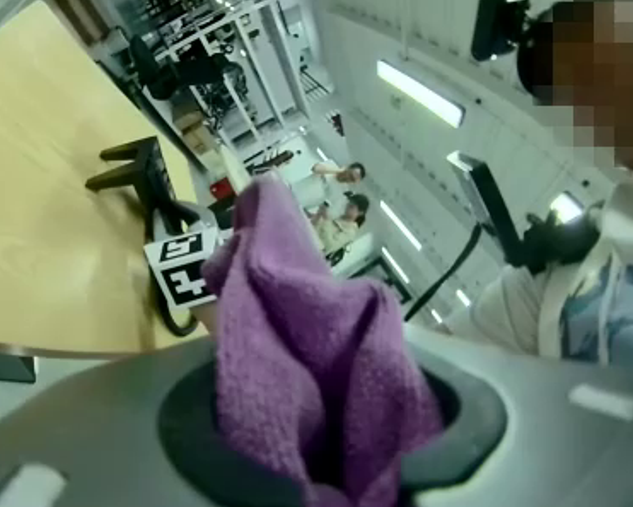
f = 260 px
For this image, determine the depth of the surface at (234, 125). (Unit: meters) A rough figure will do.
4.47 m
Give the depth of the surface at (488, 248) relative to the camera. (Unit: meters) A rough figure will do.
2.72 m
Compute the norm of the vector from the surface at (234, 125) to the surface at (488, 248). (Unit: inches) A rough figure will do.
185 in
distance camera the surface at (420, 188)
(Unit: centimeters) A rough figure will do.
339 cm
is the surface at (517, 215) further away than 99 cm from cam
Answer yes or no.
yes
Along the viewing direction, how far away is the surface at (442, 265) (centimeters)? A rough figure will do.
425 cm
